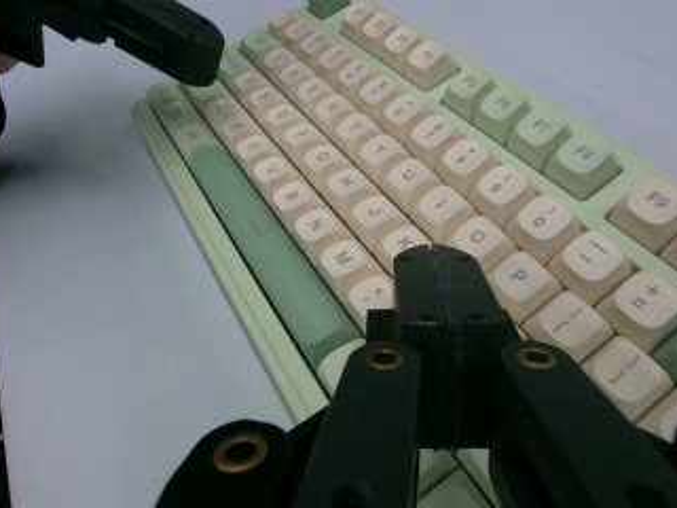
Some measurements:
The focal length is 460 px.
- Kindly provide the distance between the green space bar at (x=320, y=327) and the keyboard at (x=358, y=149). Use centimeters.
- 7.8 cm
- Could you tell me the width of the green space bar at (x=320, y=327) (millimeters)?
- 17 mm
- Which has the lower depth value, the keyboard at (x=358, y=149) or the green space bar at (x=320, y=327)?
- the green space bar
